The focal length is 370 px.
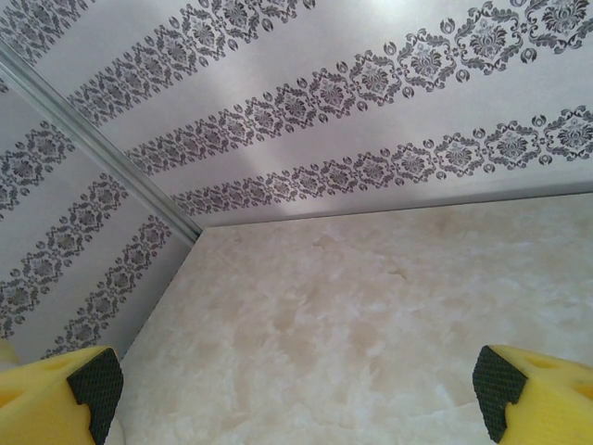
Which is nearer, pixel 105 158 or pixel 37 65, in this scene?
pixel 37 65

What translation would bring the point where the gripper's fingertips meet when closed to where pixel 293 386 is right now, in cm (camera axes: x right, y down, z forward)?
(-0.5, 16.4, 36.1)

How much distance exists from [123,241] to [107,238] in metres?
0.033

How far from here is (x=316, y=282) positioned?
54.9 centimetres

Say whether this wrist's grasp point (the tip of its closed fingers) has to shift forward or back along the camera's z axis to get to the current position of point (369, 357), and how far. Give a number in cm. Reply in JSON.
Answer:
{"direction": "forward", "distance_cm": 33.2}

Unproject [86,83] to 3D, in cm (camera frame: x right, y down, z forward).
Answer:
(-36.0, -24.4, 61.8)

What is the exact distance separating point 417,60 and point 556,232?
24.4cm

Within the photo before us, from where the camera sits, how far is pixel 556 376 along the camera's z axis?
7.2cm

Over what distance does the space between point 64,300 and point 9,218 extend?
0.174m

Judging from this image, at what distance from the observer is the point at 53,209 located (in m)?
0.672

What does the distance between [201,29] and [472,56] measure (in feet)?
1.047

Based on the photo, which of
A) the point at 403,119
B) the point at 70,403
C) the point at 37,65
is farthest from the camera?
the point at 37,65

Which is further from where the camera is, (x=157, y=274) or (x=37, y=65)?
(x=157, y=274)

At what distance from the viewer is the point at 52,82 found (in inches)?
25.50

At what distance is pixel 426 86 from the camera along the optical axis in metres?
0.406

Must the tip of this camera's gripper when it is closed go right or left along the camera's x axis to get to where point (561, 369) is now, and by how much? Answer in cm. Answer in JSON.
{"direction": "right", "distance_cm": 5.5}

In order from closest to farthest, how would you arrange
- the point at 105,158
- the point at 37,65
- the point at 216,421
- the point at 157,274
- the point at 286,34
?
1. the point at 286,34
2. the point at 216,421
3. the point at 37,65
4. the point at 105,158
5. the point at 157,274

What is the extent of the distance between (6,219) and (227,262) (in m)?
0.384

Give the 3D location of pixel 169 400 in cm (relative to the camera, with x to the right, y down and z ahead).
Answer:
(-19.5, 26.6, 55.2)

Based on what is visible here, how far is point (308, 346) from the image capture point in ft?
1.578

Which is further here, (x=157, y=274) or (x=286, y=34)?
(x=157, y=274)

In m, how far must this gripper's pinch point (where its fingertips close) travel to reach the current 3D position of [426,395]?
0.329

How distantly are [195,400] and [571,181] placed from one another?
571mm

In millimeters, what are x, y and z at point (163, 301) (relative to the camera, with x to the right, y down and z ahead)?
(-274, 155, 747)

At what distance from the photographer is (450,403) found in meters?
0.347

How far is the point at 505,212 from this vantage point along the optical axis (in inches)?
17.77

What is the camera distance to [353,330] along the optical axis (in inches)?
18.08
